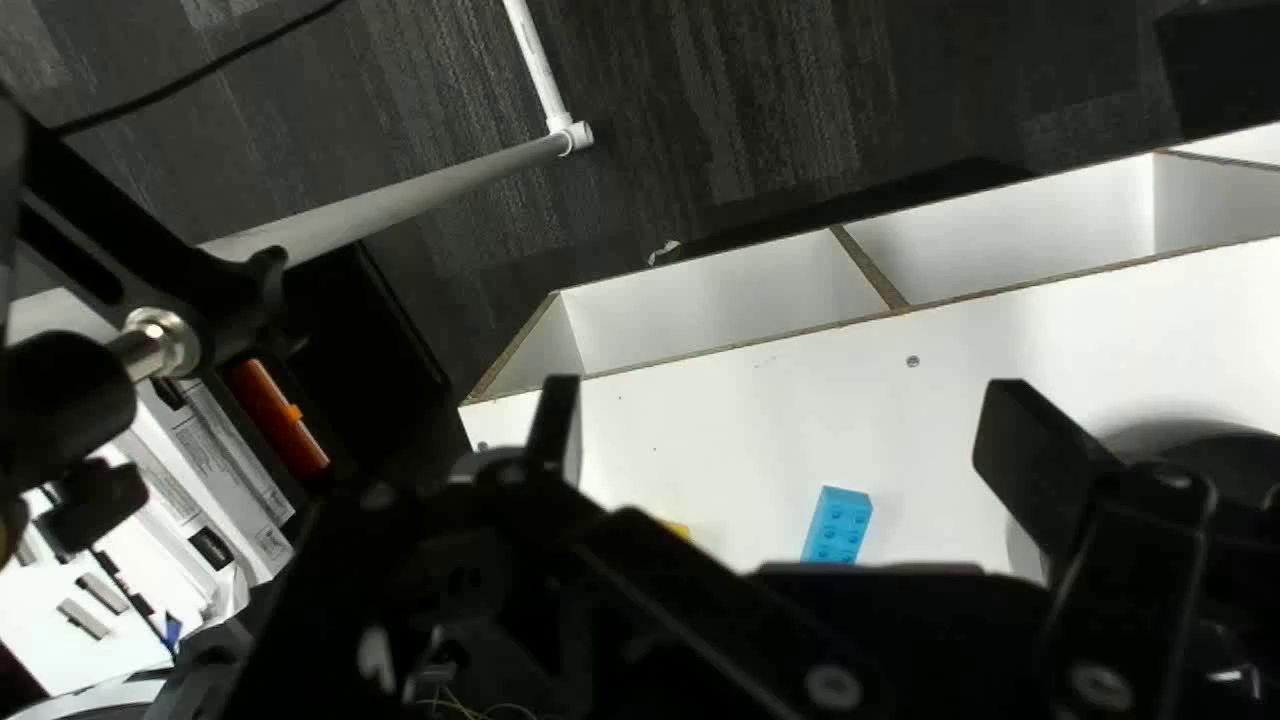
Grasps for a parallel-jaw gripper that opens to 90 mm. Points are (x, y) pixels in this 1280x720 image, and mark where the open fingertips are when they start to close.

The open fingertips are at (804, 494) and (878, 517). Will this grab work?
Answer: Yes

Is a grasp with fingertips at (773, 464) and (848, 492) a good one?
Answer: No

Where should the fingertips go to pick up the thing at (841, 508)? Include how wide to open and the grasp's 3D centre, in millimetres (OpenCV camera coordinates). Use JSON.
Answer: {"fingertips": [[798, 512], [872, 529]], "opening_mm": 52, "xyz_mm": [133, 110, 509]}

